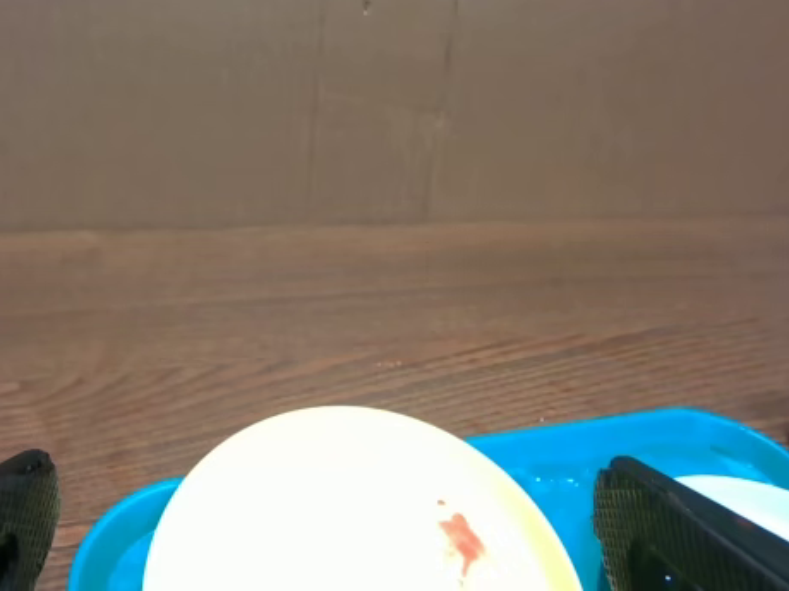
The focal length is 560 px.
The lateral correction needed for the tray located at (686,442) is to the right.
I can touch the smeared yellow plate located at (343,499) with my fingertips by moving 0.9 centimeters to the right, 15.4 centimeters down and 13.9 centimeters forward.
Projected onto the approach axis, the distance from the fingertips to the tray located at (686,442) comes to 20.8 centimeters.
